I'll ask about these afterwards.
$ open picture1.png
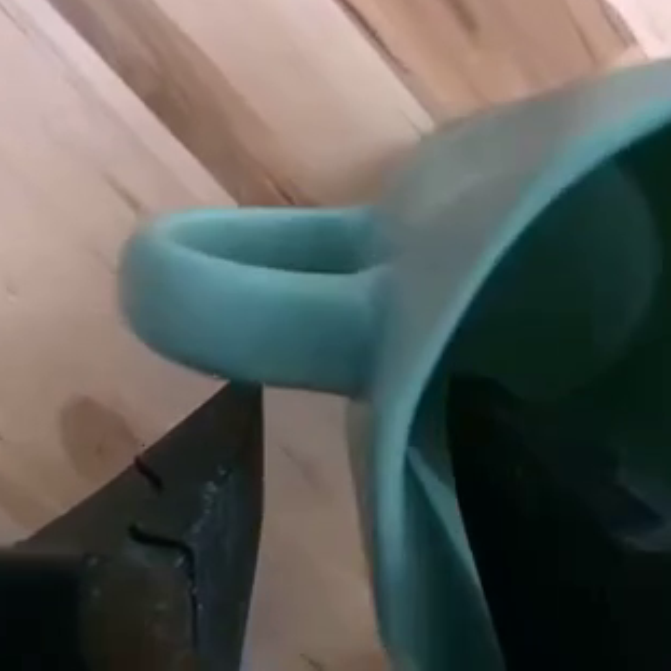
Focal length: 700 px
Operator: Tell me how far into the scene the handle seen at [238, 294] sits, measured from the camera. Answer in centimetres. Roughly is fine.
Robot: approx. 8 cm
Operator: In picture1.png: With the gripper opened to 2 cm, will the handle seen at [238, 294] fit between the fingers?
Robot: no
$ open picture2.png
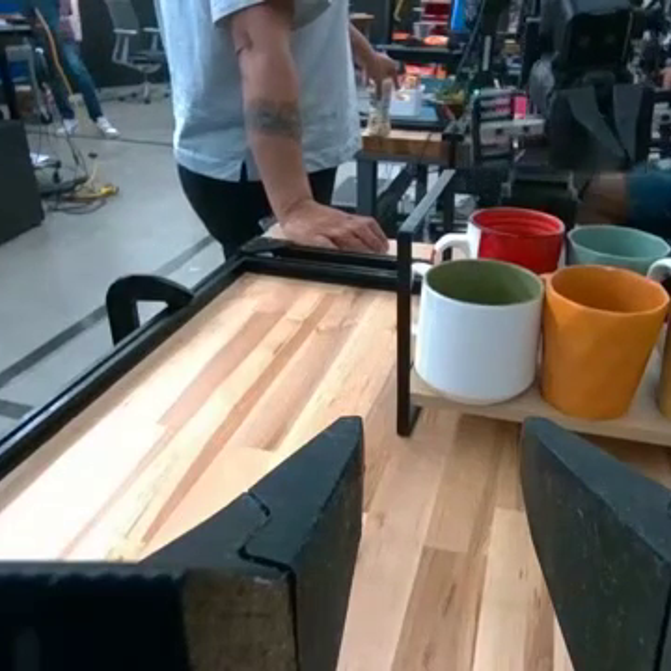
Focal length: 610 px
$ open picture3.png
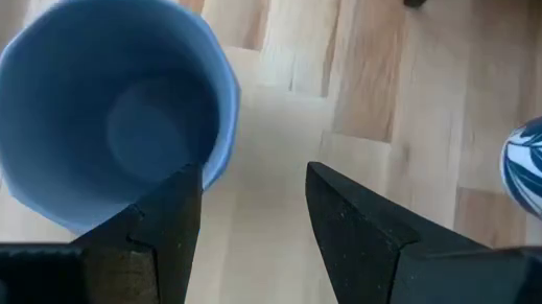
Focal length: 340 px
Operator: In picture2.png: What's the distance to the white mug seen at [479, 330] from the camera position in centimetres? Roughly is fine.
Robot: approx. 44 cm
